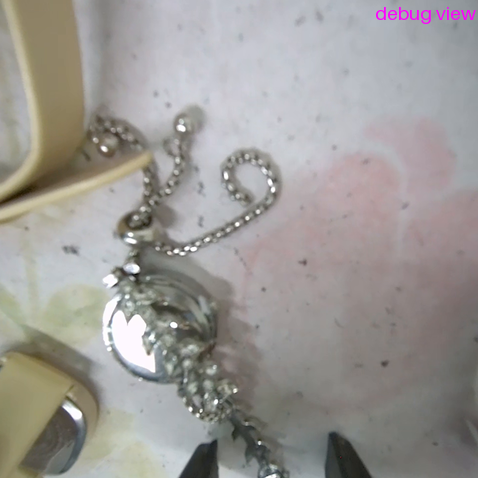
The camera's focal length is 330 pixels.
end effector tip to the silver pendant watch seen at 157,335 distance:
48 mm
